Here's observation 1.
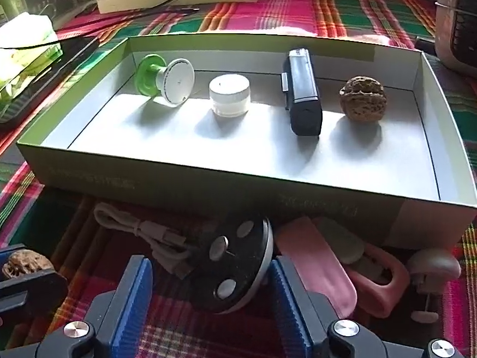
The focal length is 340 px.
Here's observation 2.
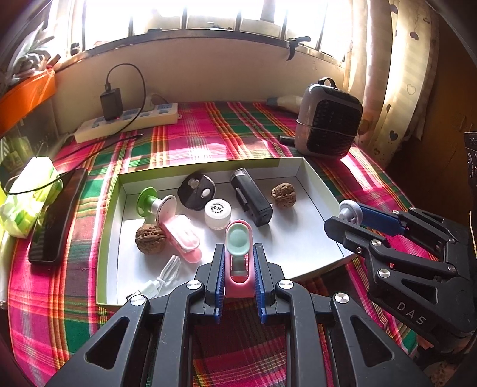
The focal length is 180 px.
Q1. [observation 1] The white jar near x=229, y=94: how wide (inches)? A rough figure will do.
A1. 1 in

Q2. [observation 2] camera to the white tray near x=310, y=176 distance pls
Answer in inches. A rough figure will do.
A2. 9 in

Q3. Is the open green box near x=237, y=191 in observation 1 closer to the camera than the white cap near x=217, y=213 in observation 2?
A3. Yes

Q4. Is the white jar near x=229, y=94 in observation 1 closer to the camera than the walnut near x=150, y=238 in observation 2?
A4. No

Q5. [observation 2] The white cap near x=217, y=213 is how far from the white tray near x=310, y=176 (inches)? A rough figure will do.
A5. 5 in

